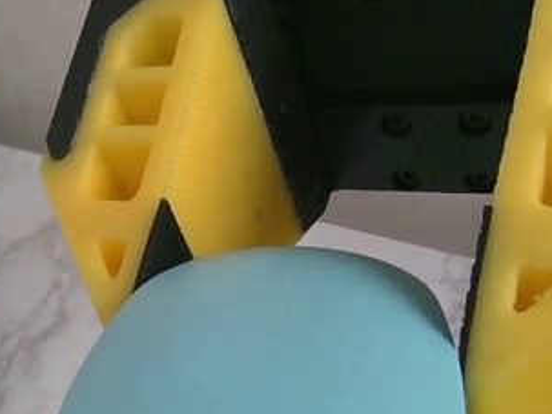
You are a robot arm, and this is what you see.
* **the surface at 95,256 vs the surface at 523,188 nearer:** The surface at 523,188.
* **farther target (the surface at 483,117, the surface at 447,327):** The surface at 483,117.
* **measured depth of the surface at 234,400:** 0.073 metres.
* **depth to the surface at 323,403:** 0.072 metres.
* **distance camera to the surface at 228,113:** 0.120 metres.
